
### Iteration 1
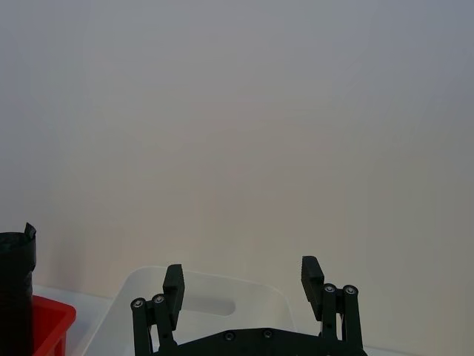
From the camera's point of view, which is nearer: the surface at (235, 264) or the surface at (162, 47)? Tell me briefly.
The surface at (162, 47), it seems.

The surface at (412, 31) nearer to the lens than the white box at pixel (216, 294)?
yes

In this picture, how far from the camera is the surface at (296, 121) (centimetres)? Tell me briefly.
34.8cm, roughly.

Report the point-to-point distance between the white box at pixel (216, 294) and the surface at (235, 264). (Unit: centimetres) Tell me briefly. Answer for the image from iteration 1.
Just about 5.6cm.

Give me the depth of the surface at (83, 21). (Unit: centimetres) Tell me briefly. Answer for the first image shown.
It's roughly 32.6cm from the lens.


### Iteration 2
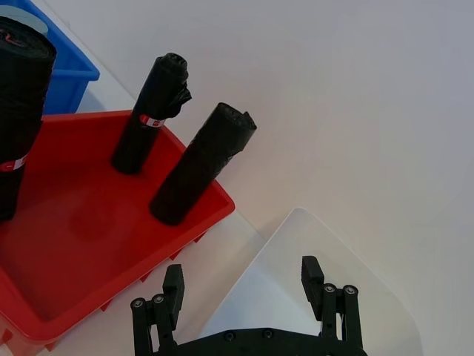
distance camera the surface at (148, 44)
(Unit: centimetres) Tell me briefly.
Around 47.5cm.

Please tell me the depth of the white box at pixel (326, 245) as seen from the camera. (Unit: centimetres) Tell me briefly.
I'd say 36.3cm.

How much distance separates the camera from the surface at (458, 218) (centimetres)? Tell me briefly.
I'd say 33.0cm.

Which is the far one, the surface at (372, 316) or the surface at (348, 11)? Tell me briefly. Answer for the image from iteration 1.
The surface at (372, 316) is the farther one.

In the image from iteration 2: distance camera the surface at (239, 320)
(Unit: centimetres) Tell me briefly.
The surface at (239, 320) sits about 33.1cm away.

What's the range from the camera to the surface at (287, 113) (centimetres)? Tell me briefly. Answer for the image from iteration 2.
Approximately 39.7cm.

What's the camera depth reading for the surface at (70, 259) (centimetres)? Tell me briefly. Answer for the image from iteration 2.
26.9cm, roughly.

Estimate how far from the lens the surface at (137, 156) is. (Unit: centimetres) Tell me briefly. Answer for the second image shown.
That's 36.3cm.

